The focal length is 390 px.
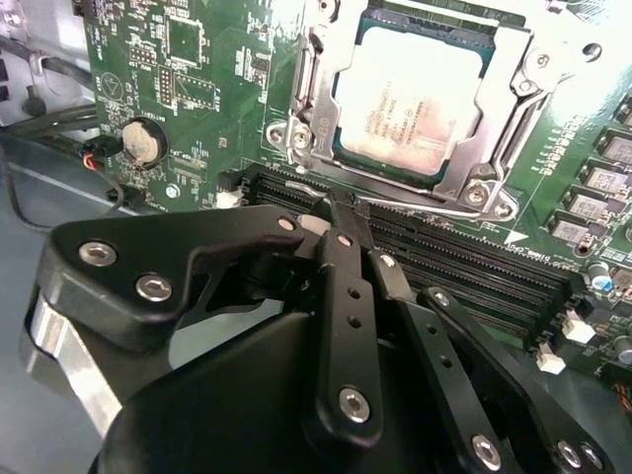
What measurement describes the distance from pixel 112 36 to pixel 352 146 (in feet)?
0.380

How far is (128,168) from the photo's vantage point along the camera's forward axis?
204 millimetres

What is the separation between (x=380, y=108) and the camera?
0.136 meters

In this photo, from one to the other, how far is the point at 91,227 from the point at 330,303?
0.163ft

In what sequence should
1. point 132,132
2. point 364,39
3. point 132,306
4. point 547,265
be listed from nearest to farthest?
1. point 132,306
2. point 364,39
3. point 547,265
4. point 132,132

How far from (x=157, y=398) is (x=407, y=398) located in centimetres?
4.8

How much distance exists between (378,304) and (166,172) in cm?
13.8

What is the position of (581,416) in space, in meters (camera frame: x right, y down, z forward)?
(0.108, 0.073, 0.157)

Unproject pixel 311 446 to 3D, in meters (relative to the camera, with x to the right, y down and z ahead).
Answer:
(0.000, 0.033, 0.060)

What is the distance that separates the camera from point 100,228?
75mm

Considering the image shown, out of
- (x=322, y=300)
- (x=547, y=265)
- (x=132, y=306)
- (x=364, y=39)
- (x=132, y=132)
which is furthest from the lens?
(x=132, y=132)

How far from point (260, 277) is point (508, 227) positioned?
10.0 centimetres

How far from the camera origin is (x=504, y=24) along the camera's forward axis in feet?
0.375

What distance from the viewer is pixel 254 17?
0.467ft

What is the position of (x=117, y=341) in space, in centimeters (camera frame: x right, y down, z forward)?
(-3.4, 1.8, 6.6)

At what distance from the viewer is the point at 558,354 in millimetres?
152

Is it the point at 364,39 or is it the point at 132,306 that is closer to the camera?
the point at 132,306

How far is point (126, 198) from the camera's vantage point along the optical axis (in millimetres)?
204

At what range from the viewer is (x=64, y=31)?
0.191 meters

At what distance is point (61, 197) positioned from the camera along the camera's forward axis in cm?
20.8

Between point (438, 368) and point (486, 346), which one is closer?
point (438, 368)

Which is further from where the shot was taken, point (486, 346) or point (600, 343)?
point (600, 343)

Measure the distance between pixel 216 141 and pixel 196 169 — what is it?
21mm
